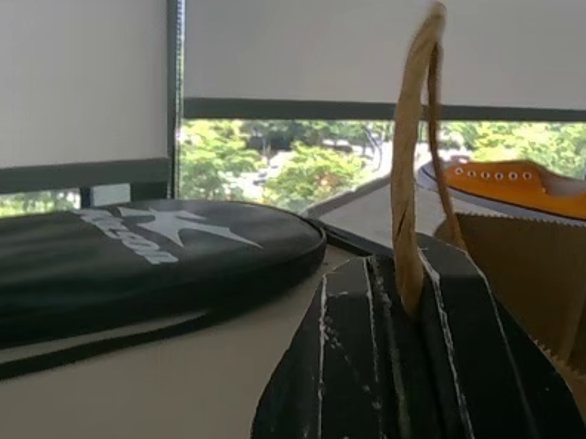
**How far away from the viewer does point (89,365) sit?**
13.2 inches

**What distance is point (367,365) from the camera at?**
2.5 inches

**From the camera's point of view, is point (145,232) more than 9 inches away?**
yes

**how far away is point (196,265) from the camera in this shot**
15.3 inches

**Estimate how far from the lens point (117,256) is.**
15.3 inches

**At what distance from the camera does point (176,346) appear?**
14.2 inches

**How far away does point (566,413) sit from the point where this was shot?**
2.3 inches

